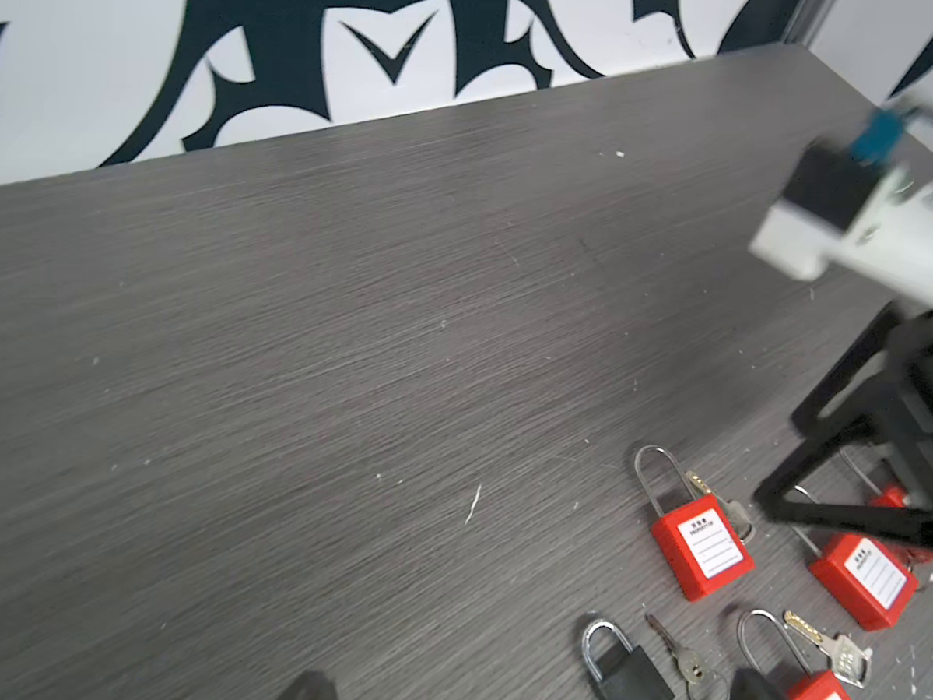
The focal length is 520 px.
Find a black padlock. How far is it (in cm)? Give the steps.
Position in the image: (632, 690)
Edge pixels: (596, 691), (649, 656)
Apparent span = sqrt((649 - 596)^2 + (691 - 656)^2) = 64 px
Actual span: about 3.2 cm
Depth = focal length * actual span / apparent span = 520 * 3.2 / 64 = 26.0 cm
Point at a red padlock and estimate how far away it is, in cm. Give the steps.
Position in the image: (694, 534)
Edge pixels: (651, 533), (716, 498)
Apparent span = sqrt((716 - 651)^2 + (533 - 498)^2) = 74 px
Actual span: about 4.4 cm
Depth = focal length * actual span / apparent span = 520 * 4.4 / 74 = 30.9 cm
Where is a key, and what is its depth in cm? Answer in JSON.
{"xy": [850, 661], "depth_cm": 29.8}
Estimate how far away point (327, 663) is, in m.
0.25
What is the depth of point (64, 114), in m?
0.36
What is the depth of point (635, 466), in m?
0.34
